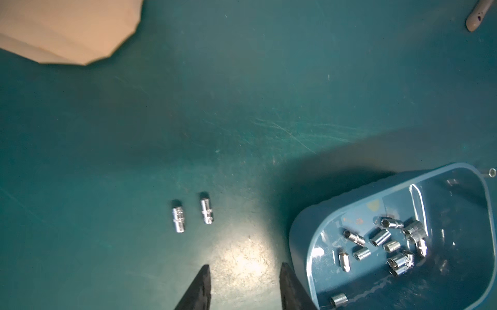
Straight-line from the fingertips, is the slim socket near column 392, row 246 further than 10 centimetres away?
Yes
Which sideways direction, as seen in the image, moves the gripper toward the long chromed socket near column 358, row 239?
Right
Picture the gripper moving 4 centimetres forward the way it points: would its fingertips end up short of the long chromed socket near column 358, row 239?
Yes
